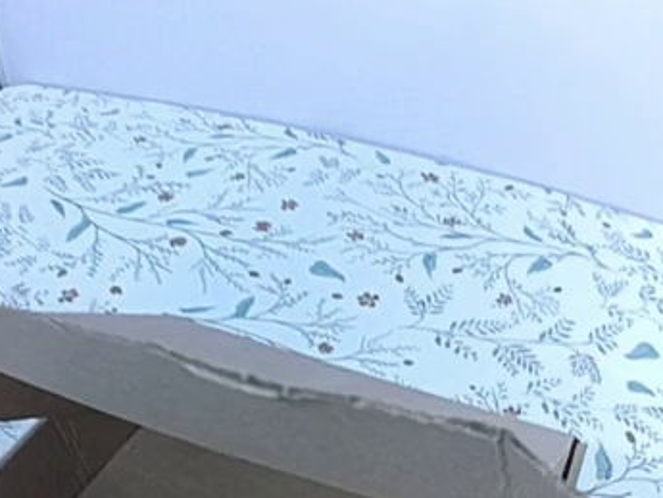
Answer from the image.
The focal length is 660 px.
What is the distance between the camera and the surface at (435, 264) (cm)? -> 53.4 cm
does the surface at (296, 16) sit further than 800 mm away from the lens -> no
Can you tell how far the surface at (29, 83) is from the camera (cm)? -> 83.8 cm
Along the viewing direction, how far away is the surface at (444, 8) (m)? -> 0.581 m
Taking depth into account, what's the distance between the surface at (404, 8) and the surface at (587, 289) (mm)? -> 307 mm
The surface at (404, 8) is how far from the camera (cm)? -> 59.7 cm
